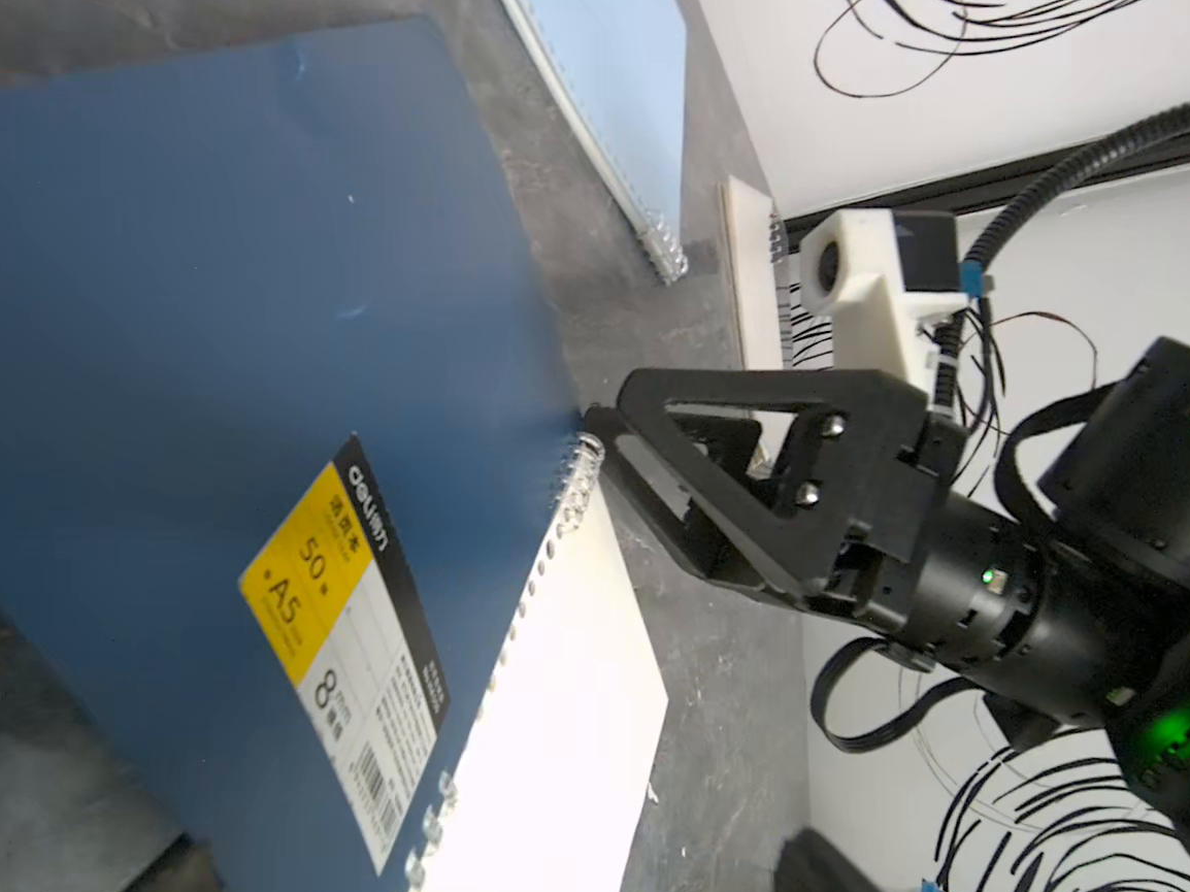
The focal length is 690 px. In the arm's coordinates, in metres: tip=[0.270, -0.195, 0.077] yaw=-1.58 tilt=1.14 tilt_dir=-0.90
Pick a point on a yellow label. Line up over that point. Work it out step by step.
Yellow label: pixel (309, 573)
Going straight down, the gripper lands at: (202, 779)
Offset right in the picture ≈ 0.025 m
Offset up in the picture ≈ 0.034 m
Picture right, in the arm's axes = (cos(yaw), sin(yaw)) = (cos(-1.58), sin(-1.58)) = (-0.009, -1.000)
Picture up, in the arm's axes = (-sin(yaw), cos(yaw)) = (1.000, -0.009)
Move = offset right · picture right + offset up · picture up = 0.025 · (-0.009, -1.000) + 0.034 · (1.000, -0.009) = (0.034, -0.025) m
Target = tip + move = (0.270, -0.195) + (0.034, -0.025) = (0.304, -0.220) m
Length of the move = √(0.034² + (-0.025)²) = 0.042 m
Lined up before the move (within 0.02 m)? 0.042 ≥ 0.02, so no
